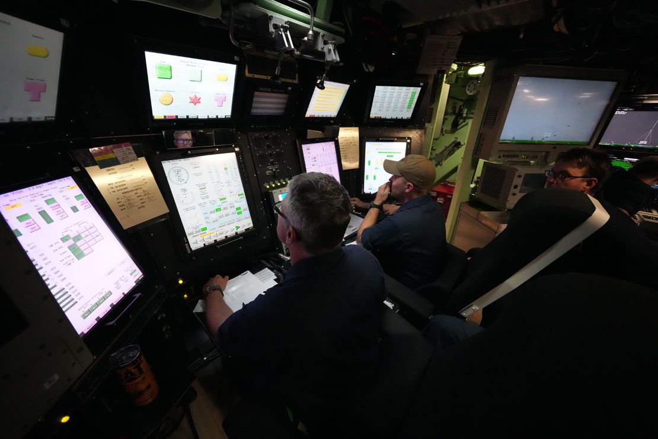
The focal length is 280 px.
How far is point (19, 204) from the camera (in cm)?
63.9
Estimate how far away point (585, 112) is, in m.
1.66
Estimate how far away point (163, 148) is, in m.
1.00
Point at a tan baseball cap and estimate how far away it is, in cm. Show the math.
Pixel: (413, 169)
Endpoints: (383, 161), (435, 176)
Size in pixels = √((435 - 383)² + (176 - 161)²) = 54 px
Actual size ≈ 26.0 cm
Distance from the camera = focal length × actual size / size in pixels = 280 × 26.0 / 54 = 134.8 cm
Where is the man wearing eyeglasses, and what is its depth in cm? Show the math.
Pixel: (579, 170)
Endpoints: (546, 176), (609, 164)
Size in pixels = √((609 - 546)² + (176 - 164)²) = 64 px
Actual size ≈ 30.2 cm
Distance from the camera = focal length × actual size / size in pixels = 280 × 30.2 / 64 = 132.1 cm
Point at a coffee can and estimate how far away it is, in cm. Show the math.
Pixel: (135, 375)
Endpoints: (121, 347), (149, 403)
Size in pixels = √((149 - 121)² + (403 - 347)²) = 63 px
Actual size ≈ 17.8 cm
Distance from the camera = focal length × actual size / size in pixels = 280 × 17.8 / 63 = 79.1 cm
